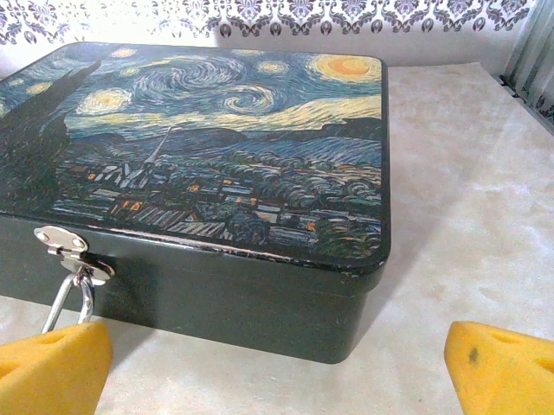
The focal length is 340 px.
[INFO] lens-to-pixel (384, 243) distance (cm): 11.6
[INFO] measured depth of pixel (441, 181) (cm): 26.5
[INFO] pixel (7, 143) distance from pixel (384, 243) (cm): 18.2
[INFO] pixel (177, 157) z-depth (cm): 15.3
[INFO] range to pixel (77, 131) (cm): 17.1
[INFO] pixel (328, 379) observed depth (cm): 16.4
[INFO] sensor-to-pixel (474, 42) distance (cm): 41.0
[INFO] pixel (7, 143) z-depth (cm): 16.6
